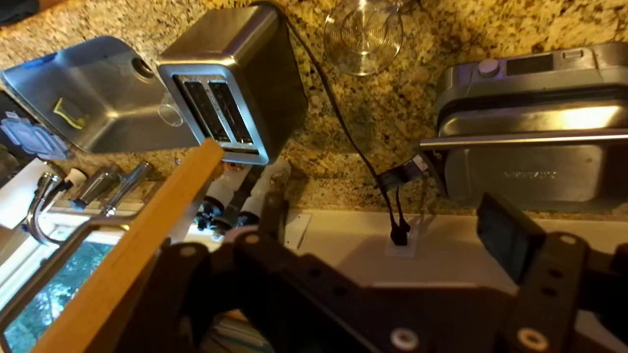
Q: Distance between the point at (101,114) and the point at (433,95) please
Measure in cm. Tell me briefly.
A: The real-world distance between the point at (101,114) and the point at (433,95) is approximately 143.7 centimeters.
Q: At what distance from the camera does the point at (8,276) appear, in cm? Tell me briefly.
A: In this image, the depth of the point at (8,276) is roughly 147.1 centimeters.
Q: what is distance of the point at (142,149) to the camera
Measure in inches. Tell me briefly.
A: The point at (142,149) is at a depth of 52.0 inches.
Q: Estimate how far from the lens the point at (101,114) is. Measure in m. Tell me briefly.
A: In camera coordinates, the point at (101,114) has a depth of 1.558 meters.
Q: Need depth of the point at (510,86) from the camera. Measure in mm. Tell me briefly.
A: The point at (510,86) lies at roughly 579 millimeters from the camera.
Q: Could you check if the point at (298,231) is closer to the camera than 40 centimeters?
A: No
